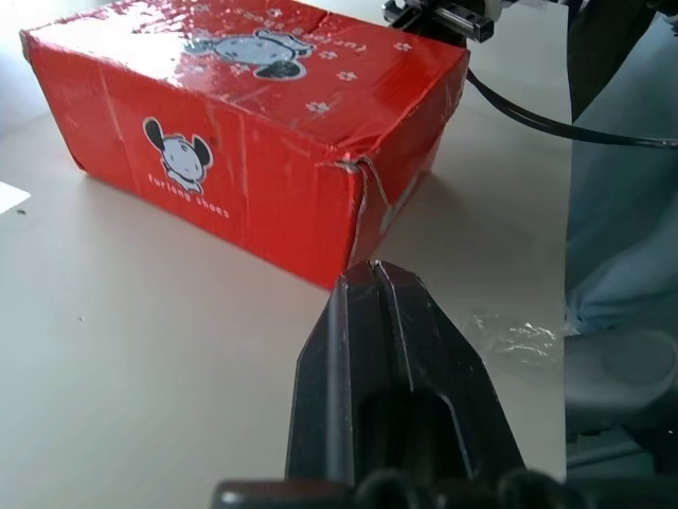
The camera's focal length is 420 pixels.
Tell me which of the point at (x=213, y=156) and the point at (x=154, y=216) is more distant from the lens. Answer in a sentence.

Of the two, the point at (x=213, y=156) and the point at (x=154, y=216), the farther is the point at (x=154, y=216).

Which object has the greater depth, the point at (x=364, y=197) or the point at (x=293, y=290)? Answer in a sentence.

In this photo, of the point at (x=364, y=197) and the point at (x=293, y=290), the more distant one is the point at (x=293, y=290).

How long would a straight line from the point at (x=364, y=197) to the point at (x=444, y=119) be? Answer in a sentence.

A straight line from the point at (x=364, y=197) to the point at (x=444, y=119) would be 4.0 inches long.

